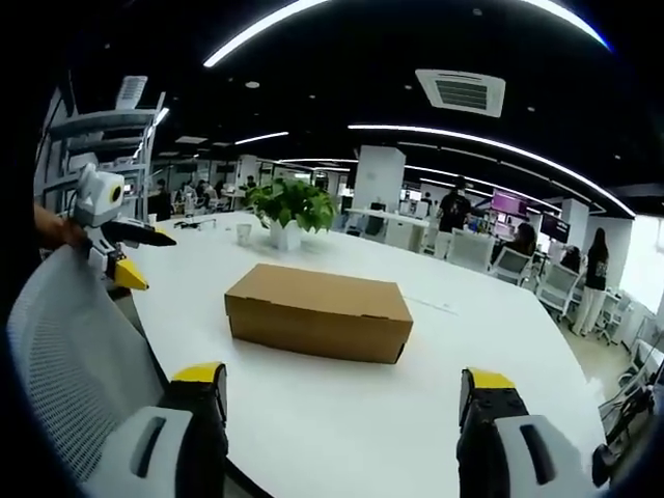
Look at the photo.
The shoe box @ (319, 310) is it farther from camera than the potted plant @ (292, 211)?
no

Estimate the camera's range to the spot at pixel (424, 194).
around 557.0 cm

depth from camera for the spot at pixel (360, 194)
around 570.6 cm

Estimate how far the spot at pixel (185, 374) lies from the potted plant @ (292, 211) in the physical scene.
around 77.1 cm

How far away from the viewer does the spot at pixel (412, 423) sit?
around 22.4 cm

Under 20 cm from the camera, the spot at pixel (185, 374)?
yes

